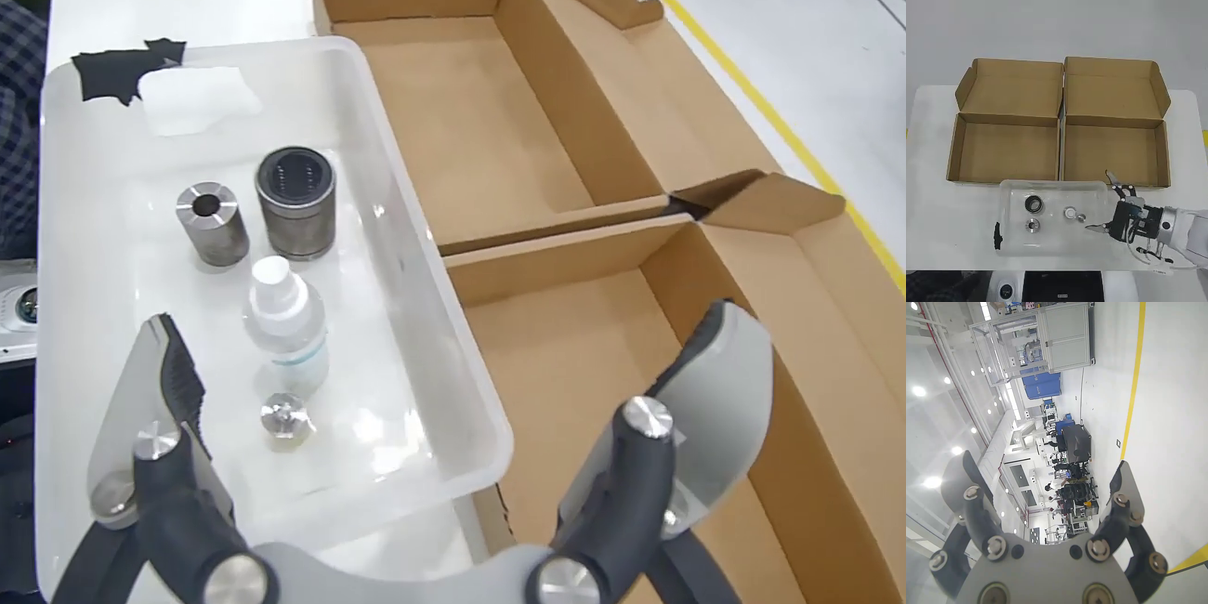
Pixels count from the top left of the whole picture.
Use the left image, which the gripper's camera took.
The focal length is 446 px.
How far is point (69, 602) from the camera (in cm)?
6.9
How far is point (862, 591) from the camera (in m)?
0.245
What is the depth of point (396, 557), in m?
0.264
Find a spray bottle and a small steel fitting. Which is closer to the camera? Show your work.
Spray bottle: pixel (286, 335), depth: about 21.4 cm
Small steel fitting: pixel (284, 421), depth: about 24.4 cm
Comparison: 21.4 < 24.4
Answer: spray bottle
